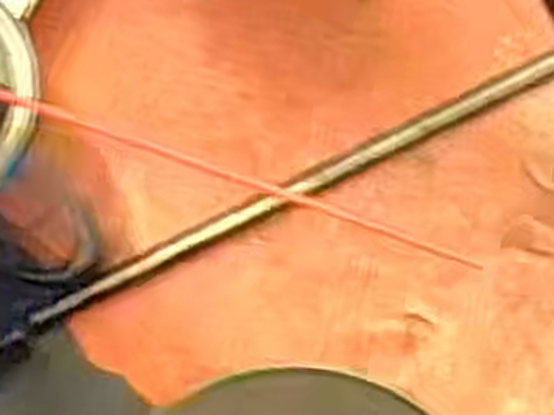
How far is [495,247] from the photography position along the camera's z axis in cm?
47.7

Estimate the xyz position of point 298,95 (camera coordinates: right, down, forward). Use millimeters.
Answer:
(9, -45, 490)

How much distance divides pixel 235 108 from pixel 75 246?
0.086 meters

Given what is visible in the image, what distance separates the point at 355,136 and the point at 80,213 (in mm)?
115

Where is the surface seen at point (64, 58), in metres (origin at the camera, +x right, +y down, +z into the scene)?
(-0.081, -0.057, 0.471)

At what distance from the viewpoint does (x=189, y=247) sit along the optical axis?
0.471 metres

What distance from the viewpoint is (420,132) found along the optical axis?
47.8cm

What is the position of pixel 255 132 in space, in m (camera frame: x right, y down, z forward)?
(-0.008, -0.030, 0.485)

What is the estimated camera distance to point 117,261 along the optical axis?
464mm

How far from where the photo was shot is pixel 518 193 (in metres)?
0.478

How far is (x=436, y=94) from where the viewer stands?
491mm

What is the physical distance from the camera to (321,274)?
0.477 metres

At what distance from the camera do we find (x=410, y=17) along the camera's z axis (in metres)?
0.495

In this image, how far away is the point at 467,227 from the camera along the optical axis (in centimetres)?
47.7
